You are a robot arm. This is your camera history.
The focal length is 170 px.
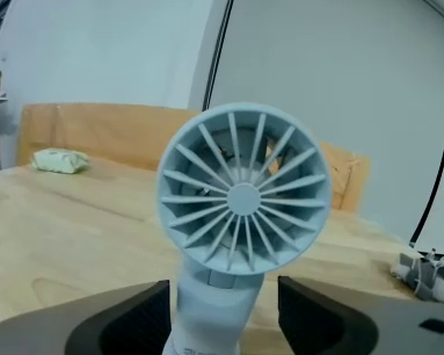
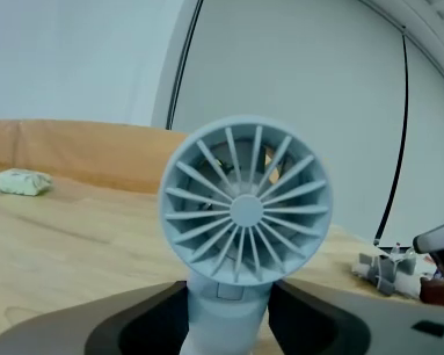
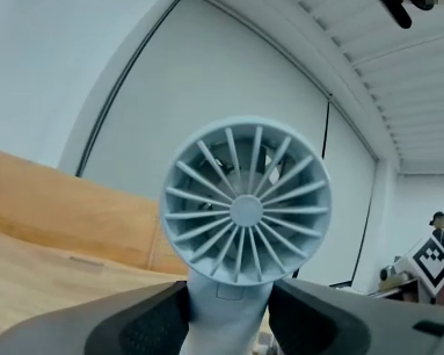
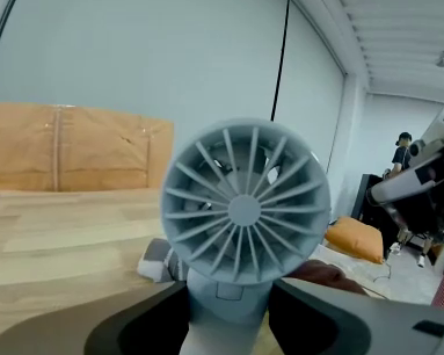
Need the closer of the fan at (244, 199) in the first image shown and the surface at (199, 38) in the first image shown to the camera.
fan at (244, 199) in the first image shown
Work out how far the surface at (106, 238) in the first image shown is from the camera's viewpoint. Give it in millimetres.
228
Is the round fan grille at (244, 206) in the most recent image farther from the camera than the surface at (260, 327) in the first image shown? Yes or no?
No
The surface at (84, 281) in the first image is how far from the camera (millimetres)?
145
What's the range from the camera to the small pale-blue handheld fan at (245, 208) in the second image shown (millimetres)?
67
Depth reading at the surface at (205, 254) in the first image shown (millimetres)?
62
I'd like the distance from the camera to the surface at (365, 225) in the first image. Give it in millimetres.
537
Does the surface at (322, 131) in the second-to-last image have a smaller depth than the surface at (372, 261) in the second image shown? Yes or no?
No
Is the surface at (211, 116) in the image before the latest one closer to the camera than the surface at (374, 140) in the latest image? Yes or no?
Yes
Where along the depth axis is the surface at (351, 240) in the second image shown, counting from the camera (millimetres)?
526
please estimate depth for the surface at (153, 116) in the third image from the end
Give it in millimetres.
734
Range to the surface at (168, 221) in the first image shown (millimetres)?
62
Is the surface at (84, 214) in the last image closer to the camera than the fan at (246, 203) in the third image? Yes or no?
No
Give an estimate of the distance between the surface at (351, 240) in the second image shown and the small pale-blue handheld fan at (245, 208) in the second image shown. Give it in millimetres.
690
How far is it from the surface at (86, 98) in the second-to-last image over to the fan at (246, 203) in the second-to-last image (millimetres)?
820
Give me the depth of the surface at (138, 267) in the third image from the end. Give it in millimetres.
236
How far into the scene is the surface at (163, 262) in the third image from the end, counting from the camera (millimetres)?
263
